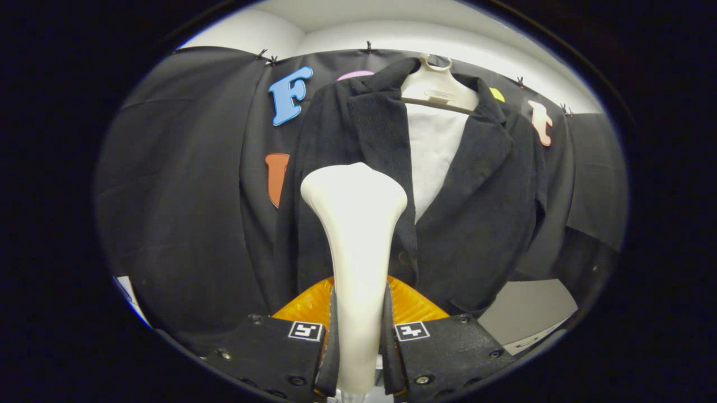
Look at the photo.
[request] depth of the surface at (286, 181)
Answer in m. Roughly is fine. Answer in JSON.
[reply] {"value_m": 0.26}
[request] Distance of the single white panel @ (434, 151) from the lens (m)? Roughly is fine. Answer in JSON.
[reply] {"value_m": 0.19}
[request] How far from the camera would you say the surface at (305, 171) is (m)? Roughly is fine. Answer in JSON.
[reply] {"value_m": 0.22}
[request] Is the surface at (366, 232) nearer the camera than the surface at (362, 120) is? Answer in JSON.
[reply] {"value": true}
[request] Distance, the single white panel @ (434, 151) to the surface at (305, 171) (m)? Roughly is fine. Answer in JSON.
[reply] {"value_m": 0.16}
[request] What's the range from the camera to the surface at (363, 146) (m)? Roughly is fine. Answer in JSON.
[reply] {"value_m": 0.19}
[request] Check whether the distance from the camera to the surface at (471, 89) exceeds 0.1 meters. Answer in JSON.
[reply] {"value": true}
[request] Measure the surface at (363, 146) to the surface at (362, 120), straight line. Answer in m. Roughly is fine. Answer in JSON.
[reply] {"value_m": 0.04}
